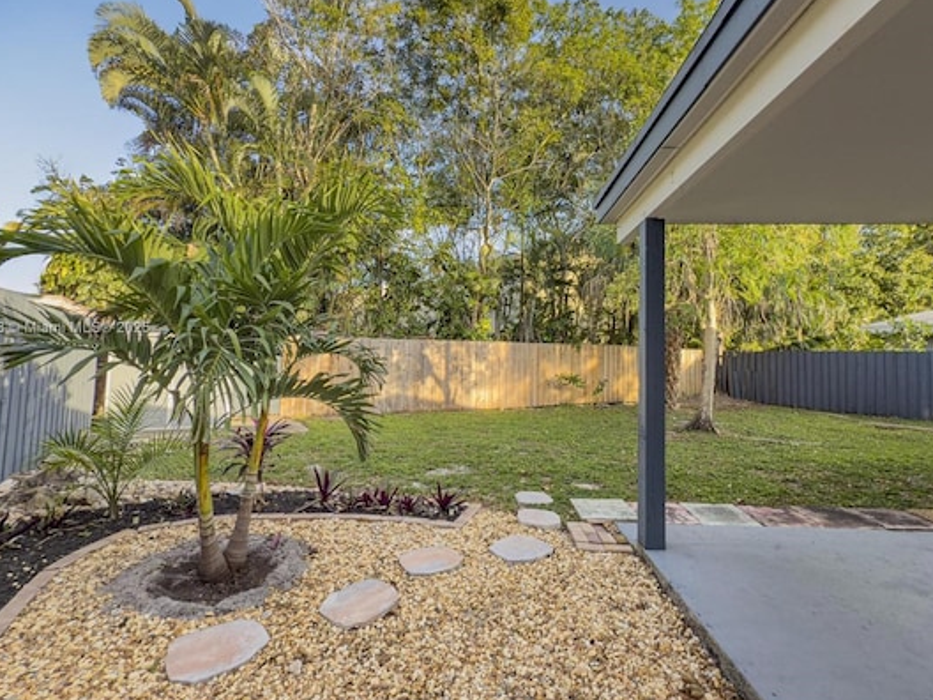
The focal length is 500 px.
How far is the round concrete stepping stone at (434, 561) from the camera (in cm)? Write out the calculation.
Endpoints: (400, 564), (462, 557)
Physical span ~ 35.8 cm
Span in pixels = sqrt((462 - 400)**2 + (564 - 557)**2) = 62 px
Depth = focal length * physical span / span in pixels = 500 * 35.8 / 62 = 288.7 cm
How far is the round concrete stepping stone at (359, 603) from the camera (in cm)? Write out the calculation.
Endpoints: (326, 619), (395, 587)
Physical span ~ 36.0 cm
Span in pixels = sqrt((395 - 326)**2 + (619 - 587)**2) = 76 px
Depth = focal length * physical span / span in pixels = 500 * 36.0 / 76 = 236.8 cm
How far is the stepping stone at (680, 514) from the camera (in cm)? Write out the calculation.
Endpoints: (667, 522), (699, 522)
Physical span ~ 24.1 cm
Span in pixels = 699 - 667 = 32 px
Depth = focal length * physical span / span in pixels = 500 * 24.1 / 32 = 376.6 cm
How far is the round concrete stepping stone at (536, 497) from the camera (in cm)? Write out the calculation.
Endpoints: (514, 498), (553, 499)
Physical span ~ 32.4 cm
Span in pixels = sqrt((553 - 514)**2 + (499 - 498)**2) = 39 px
Depth = focal length * physical span / span in pixels = 500 * 32.4 / 39 = 415.4 cm
